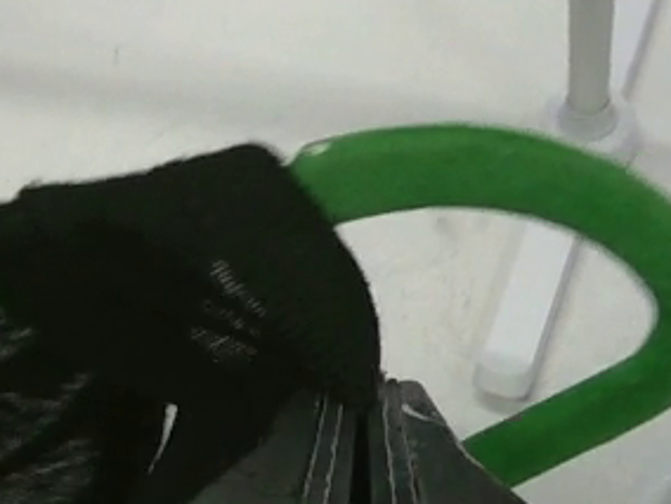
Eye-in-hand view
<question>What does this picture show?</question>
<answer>A gripper's jaws are at a piece of black fabric that covers part of a rounded green loop, with a white pole and base behind.</answer>
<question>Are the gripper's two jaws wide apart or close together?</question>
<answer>The jaws are close together.</answer>
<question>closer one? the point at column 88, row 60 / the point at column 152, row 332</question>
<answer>The point at column 152, row 332.</answer>
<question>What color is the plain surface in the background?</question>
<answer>White or off-white</answer>
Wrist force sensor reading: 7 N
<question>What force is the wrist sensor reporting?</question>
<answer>7 N</answer>
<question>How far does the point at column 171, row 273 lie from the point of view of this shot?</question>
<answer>0.121 metres.</answer>
